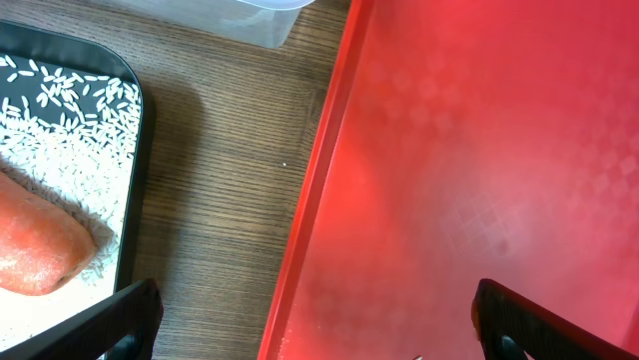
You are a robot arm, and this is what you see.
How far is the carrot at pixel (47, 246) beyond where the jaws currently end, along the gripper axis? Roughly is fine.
Something like 5cm.

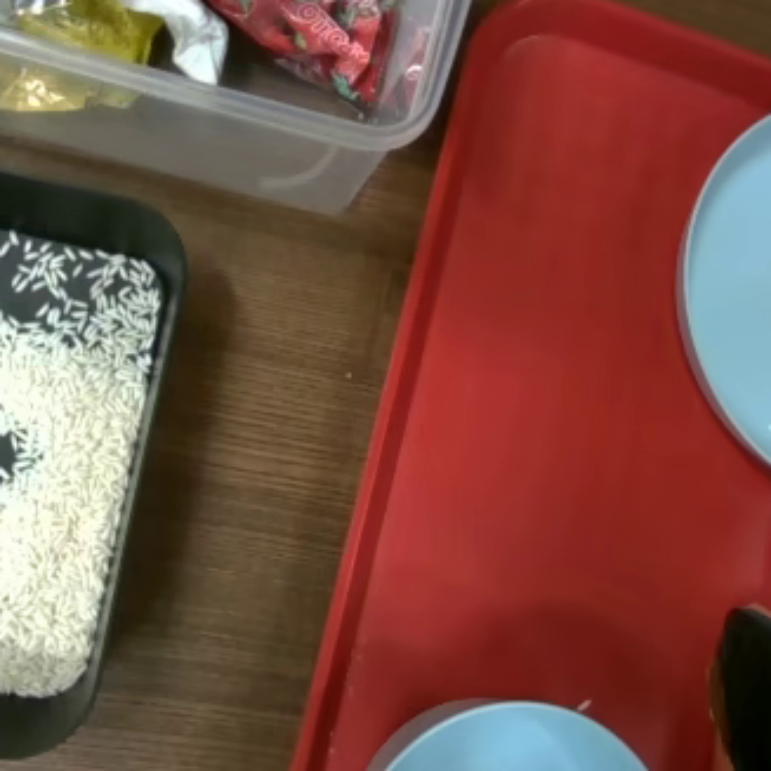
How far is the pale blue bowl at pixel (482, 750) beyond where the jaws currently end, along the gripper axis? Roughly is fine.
Something like 13cm.

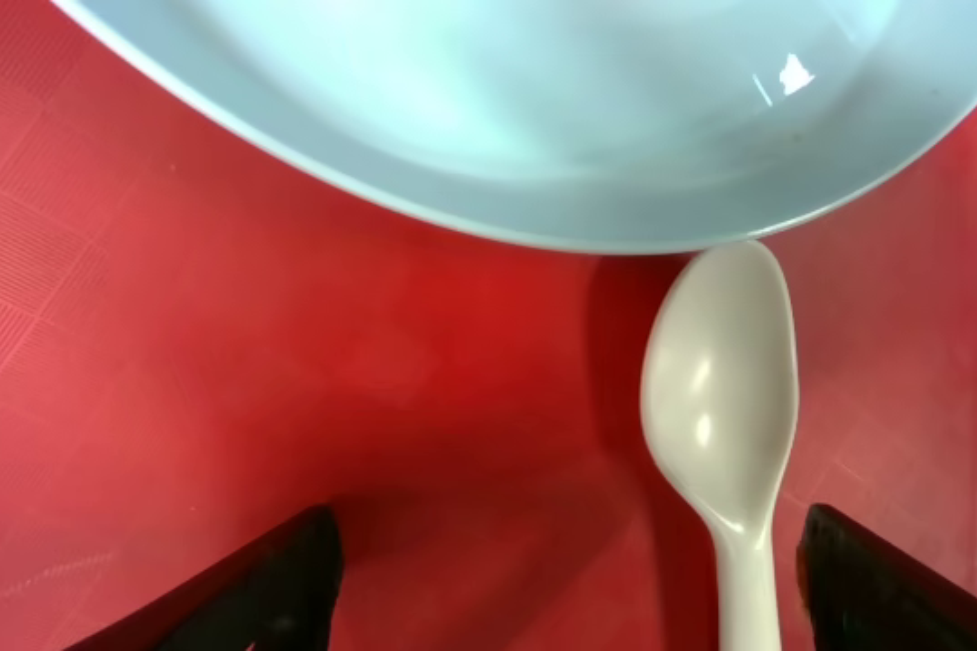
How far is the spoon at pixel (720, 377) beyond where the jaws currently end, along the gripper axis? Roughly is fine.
Something like 2cm.

